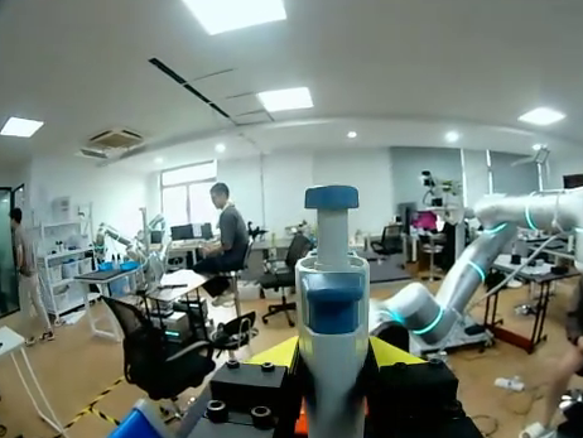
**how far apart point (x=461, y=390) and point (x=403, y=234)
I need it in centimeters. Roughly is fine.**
About 376 cm, straight-line.

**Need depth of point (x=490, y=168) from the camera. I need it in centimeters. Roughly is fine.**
The camera is 478 cm from point (x=490, y=168).

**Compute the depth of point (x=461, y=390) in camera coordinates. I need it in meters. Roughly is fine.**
Point (x=461, y=390) sits about 1.28 m away.

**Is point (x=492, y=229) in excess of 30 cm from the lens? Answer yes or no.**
Yes.

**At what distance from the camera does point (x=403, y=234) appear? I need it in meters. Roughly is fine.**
Looks like 4.80 m.

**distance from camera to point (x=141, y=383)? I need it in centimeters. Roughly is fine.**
I'd estimate 109 cm.

